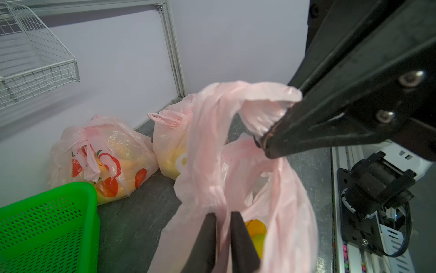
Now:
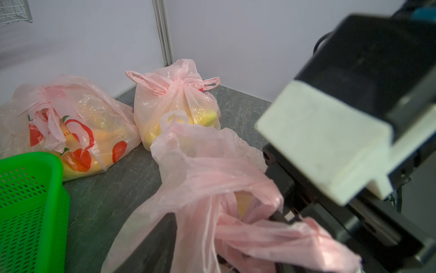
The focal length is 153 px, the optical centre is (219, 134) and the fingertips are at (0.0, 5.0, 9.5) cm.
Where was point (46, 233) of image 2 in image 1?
[85, 251]
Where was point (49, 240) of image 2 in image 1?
[87, 257]
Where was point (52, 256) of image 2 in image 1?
[89, 272]
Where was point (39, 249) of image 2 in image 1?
[79, 266]
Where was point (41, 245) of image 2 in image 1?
[81, 262]
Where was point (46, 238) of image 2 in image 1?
[86, 255]
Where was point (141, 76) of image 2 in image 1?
[159, 115]
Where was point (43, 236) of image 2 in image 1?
[83, 254]
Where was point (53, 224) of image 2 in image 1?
[90, 244]
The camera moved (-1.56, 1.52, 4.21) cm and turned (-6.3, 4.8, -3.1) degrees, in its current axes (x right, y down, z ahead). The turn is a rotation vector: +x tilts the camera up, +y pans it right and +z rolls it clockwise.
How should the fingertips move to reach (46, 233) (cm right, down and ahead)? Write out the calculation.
In image 1: (85, 251)
Lens distortion: small
Corrected for the turn = (85, 251) rotated by (6.3, -4.8, 3.1) degrees = (66, 227)
Disparity in x = 66 - 46 = 20 px
Pixels from centre = 66 - 219 = -153 px
Depth = (focal length · move right - pixels from centre · move ahead) / disparity = (153 · (-1.56) - (-153) · 4.21) / 20 = (-238.68 - (-644.13)) / 20 = 405.45 / 20 = 20.3 cm
Right of the camera ≈ -23.1 cm
Down from the camera ≈ 12.3 cm
From the fingertips = (right, down, depth) - fingertips = (-23.1, 12.3, 20.3) - (0.0, 5.0, 9.5) = (-23.1, 7.3, 10.8) cm
Would the fingertips close on that exact spot? no
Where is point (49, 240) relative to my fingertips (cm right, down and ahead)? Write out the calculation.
In image 1: (87, 257)
Lens distortion: small
Corrected for the turn = (87, 257) rotated by (6.3, -4.8, 3.1) degrees = (68, 232)
Disparity in x = 68 - 49 = 19 px
Pixels from centre = 68 - 219 = -151 px
Depth = (focal length · move right - pixels from centre · move ahead) / disparity = (153 · (-1.56) - (-151) · 4.21) / 19 = (-238.68 - (-635.71)) / 19 = 397.03 / 19 = 20.9 cm
Right of the camera ≈ -23.4 cm
Down from the camera ≈ 13.5 cm
From the fingertips = (right, down, depth) - fingertips = (-23.4, 13.5, 20.9) - (0.0, 5.0, 9.5) = (-23.4, 8.5, 11.4) cm
Would the fingertips close on that exact spot? no
